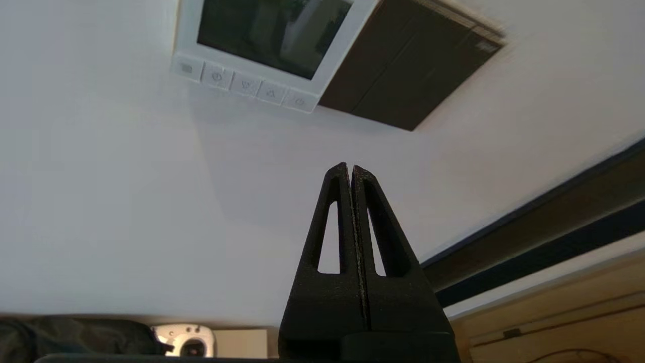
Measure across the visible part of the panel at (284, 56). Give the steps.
Actual size ≈ 9.1 cm
Edge pixels: (174, 56), (344, 56)
Apparent size = 344 − 174 = 170 px
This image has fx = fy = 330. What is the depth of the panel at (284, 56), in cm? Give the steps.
Depth = focal length × actual size / apparent size = 330 × 9.1 / 170 = 17.7 cm
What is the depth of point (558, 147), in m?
0.283
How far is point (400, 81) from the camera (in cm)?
20.6
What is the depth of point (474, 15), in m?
0.174
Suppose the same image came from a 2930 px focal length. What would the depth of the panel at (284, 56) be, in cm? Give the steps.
Depth = focal length × actual size / apparent size = 2930 × 9.1 / 170 = 156.8 cm
